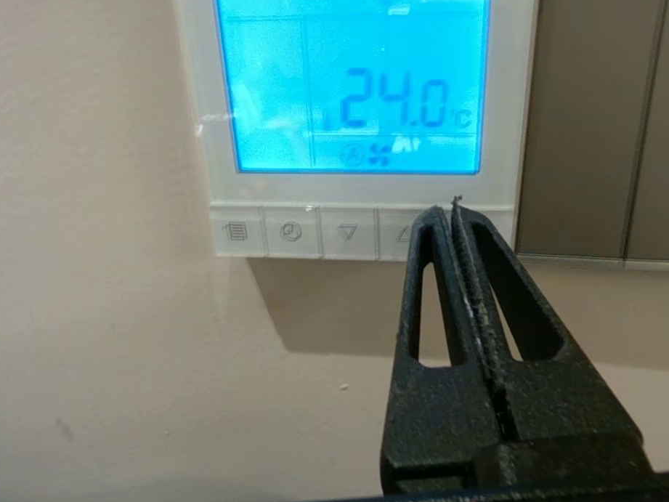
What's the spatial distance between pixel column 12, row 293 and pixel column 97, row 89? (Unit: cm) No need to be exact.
9
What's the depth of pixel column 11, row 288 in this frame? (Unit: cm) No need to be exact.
18
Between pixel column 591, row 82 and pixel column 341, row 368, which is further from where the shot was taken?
pixel column 341, row 368
